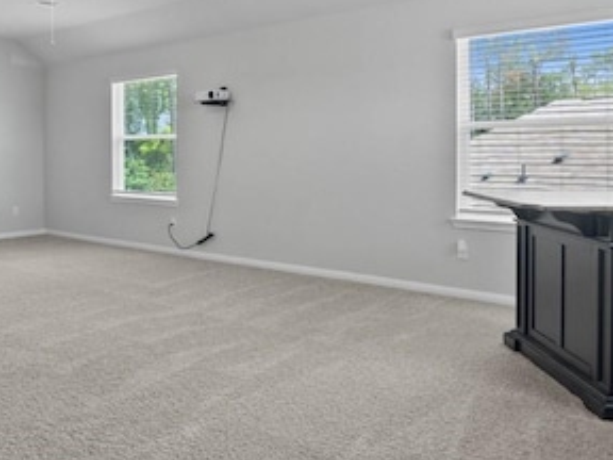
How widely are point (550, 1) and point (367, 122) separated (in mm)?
1711

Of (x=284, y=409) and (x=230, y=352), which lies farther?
(x=230, y=352)

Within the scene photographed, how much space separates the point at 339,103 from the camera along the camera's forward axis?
6.00 meters

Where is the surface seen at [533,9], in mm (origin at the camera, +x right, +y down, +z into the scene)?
(1672, -1677, 5026)

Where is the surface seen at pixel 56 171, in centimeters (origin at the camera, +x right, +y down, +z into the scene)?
(-359, -84, 875)

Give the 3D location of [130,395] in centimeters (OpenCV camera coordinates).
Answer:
(-87, 80, 315)

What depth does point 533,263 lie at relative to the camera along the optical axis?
4153mm

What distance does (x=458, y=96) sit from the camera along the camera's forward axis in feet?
17.7

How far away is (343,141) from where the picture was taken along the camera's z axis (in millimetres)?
6007

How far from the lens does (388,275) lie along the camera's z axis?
19.3ft

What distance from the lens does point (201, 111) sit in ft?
23.1

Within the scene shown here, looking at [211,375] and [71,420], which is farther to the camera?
[211,375]

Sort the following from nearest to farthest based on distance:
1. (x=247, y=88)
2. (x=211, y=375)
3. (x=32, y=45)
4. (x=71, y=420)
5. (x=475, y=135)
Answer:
(x=71, y=420) < (x=211, y=375) < (x=475, y=135) < (x=247, y=88) < (x=32, y=45)

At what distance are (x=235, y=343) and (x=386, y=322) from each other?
117 cm

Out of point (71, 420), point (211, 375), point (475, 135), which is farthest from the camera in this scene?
point (475, 135)

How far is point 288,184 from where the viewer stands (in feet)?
21.1

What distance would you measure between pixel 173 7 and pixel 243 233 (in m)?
2.51

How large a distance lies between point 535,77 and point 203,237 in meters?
3.75

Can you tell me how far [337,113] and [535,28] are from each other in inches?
70.3

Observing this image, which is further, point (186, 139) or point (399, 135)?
point (186, 139)

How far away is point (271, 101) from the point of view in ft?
21.2

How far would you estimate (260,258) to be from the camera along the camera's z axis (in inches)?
264

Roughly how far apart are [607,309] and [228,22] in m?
4.63
